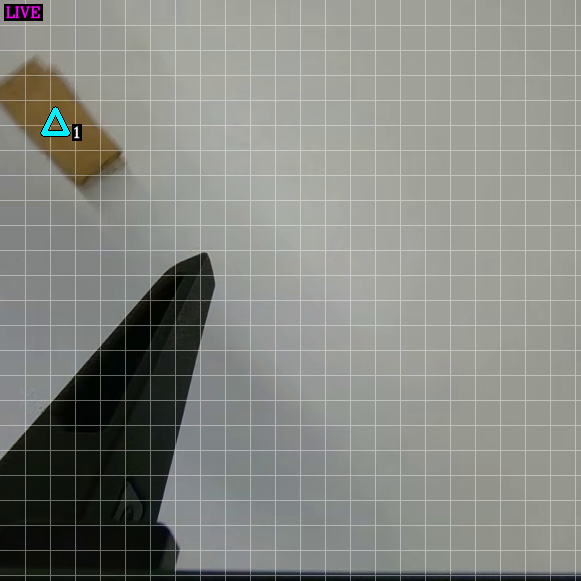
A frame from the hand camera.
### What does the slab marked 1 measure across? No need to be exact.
0.03 m

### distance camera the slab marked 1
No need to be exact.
0.28 m

